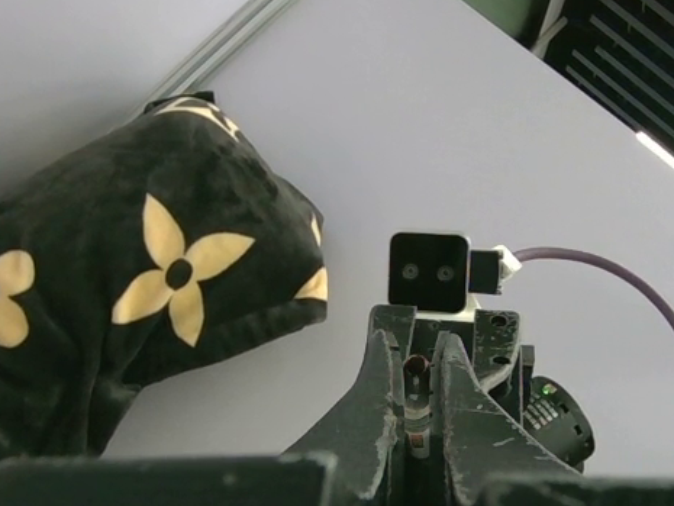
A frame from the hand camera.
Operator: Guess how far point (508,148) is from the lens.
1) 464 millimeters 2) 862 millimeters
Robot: 2
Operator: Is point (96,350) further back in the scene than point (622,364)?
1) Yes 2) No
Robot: 2
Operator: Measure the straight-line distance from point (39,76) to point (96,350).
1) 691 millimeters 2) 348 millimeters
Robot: 2
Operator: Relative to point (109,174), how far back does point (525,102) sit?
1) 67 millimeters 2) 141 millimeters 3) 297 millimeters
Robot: 2
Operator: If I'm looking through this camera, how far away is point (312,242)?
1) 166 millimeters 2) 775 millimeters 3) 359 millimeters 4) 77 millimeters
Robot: 2
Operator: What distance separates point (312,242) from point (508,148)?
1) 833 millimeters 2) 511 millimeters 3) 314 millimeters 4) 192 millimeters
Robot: 3
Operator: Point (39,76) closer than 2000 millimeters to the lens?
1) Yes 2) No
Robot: 1
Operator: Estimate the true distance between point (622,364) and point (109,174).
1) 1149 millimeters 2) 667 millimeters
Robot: 2
